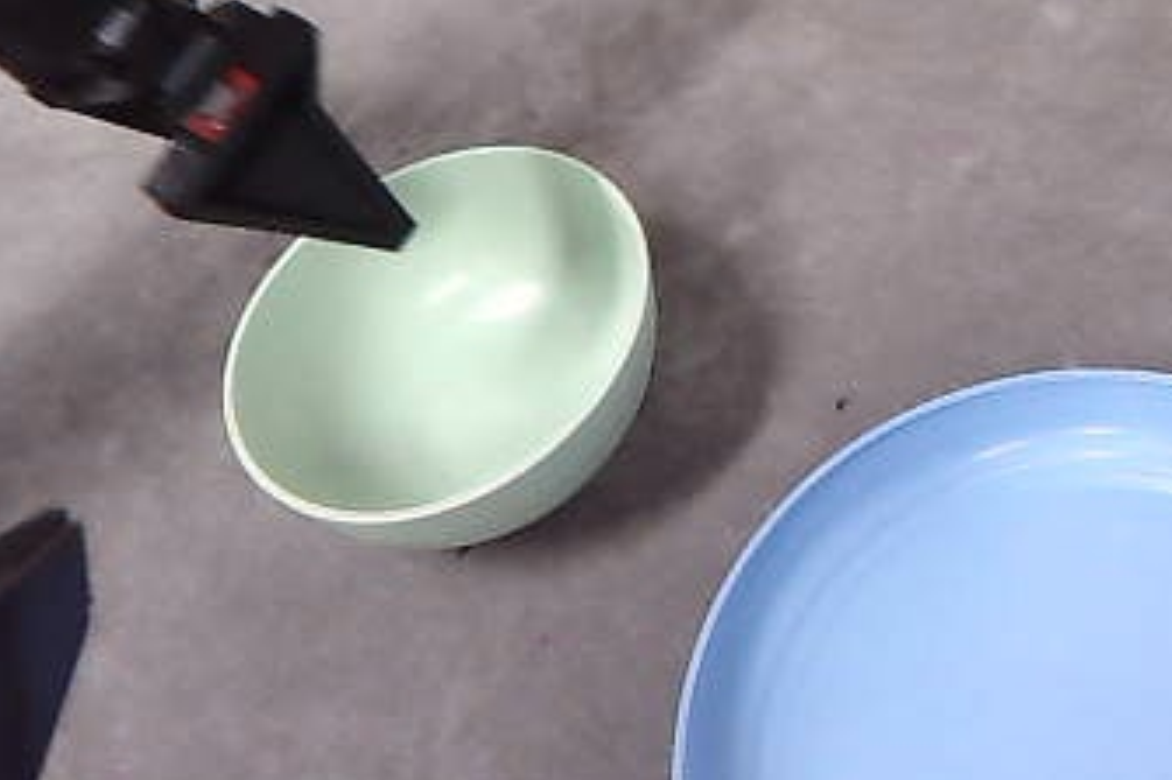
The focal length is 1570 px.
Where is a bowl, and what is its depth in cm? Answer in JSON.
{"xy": [432, 393], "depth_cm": 52.1}
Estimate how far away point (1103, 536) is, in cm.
41.5
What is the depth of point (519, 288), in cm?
52.9
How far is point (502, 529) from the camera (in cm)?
45.1
